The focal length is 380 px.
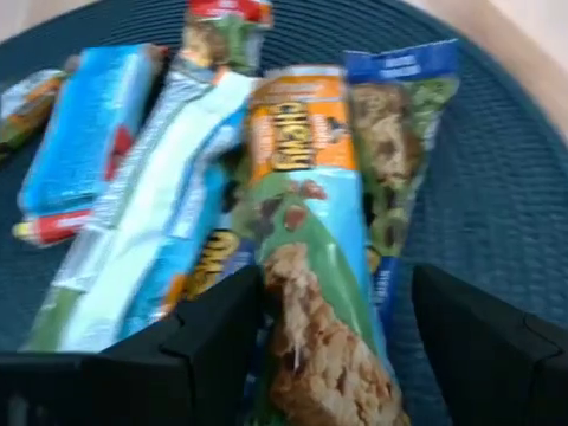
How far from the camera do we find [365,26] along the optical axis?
0.199 m

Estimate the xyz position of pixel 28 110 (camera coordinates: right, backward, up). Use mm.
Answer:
(-121, -187, 49)

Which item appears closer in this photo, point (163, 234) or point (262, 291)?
point (262, 291)

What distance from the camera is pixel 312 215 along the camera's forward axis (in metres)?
0.101

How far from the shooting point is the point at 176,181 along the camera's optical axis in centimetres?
12.6

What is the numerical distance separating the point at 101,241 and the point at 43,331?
0.103 ft

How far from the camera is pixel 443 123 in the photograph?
0.156 metres

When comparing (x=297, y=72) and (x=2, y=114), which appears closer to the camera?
(x=297, y=72)

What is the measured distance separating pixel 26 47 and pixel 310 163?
0.247m

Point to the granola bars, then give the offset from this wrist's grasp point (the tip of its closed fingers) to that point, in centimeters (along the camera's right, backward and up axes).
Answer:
(312, 237), offset (-0.8, 1.1, 1.4)

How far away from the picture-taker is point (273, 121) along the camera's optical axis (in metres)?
0.117

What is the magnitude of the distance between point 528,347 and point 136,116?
0.500 ft

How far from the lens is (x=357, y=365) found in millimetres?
85

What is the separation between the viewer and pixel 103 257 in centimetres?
12.0

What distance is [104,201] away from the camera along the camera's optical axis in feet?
0.427

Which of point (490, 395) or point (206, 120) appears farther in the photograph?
point (206, 120)

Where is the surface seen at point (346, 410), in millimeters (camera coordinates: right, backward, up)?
(13, -81, -42)

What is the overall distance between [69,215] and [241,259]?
0.066 m
